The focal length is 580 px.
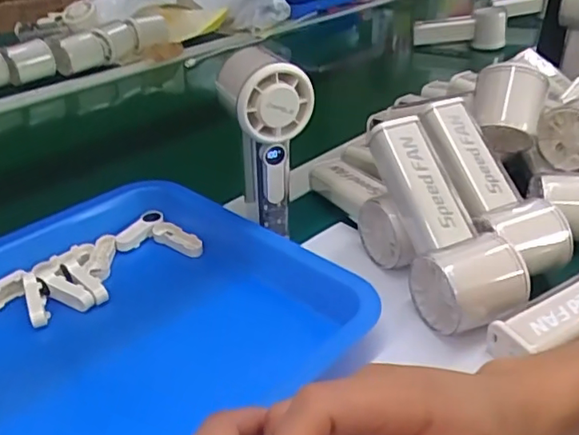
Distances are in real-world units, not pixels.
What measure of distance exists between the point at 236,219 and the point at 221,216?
1.6 cm

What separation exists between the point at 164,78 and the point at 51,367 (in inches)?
26.79

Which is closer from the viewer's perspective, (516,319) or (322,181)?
(516,319)

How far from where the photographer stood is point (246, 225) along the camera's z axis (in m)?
0.44

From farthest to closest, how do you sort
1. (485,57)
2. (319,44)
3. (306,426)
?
(319,44)
(485,57)
(306,426)

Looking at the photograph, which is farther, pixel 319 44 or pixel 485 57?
pixel 319 44

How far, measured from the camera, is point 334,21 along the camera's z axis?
1159 mm

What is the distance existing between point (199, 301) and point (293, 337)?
0.277 feet

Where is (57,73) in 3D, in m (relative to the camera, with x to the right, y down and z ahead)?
(-0.351, -0.219, 0.873)

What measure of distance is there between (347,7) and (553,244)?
0.88 metres

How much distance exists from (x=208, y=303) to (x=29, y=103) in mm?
566

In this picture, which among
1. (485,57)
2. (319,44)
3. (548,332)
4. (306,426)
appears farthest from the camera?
(319,44)

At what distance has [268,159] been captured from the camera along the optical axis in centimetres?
43.5

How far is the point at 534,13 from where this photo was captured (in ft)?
3.82

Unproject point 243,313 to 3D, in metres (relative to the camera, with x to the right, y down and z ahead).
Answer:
(-0.034, 0.070, 0.420)

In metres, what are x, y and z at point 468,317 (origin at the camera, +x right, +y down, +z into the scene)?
(0.112, 0.063, 0.362)

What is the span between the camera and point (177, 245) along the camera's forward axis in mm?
471

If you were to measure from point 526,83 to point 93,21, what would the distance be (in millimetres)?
745

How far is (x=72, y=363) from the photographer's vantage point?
0.38 meters

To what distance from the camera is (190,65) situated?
0.95 meters

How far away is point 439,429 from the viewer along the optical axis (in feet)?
0.71

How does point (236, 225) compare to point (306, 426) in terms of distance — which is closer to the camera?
point (306, 426)

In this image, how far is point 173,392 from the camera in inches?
15.23
